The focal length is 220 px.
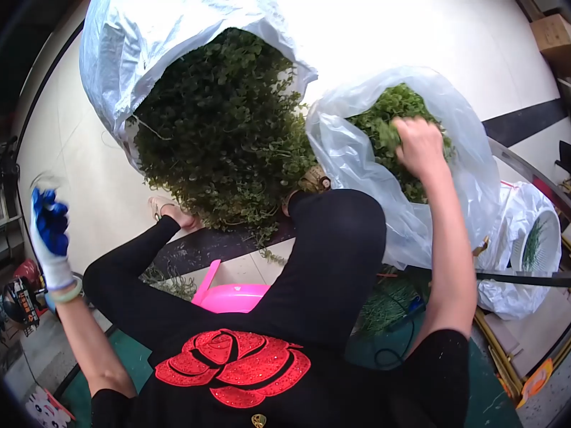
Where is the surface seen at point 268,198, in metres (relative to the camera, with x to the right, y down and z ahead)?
(-0.050, -0.046, 0.651)

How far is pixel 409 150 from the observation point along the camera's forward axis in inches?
12.03

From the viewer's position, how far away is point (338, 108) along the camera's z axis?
34.5 cm

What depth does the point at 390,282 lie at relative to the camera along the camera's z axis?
27.38 inches

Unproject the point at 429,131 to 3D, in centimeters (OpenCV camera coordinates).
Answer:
(23.9, -13.8, 28.8)

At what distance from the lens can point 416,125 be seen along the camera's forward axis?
1.002 feet

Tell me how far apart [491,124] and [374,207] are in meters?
0.892

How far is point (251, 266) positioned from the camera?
778 millimetres

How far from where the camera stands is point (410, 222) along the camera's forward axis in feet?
1.403

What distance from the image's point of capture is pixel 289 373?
0.613 feet

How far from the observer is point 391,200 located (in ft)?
1.324

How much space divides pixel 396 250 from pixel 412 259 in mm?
50

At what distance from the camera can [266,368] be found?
199mm

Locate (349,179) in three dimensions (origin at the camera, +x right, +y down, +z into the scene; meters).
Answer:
(0.112, -0.060, 0.369)

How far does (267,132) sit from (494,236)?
2.369 ft

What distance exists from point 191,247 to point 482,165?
0.951 meters

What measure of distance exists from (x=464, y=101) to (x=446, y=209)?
20.2 centimetres

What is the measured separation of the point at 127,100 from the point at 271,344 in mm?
382
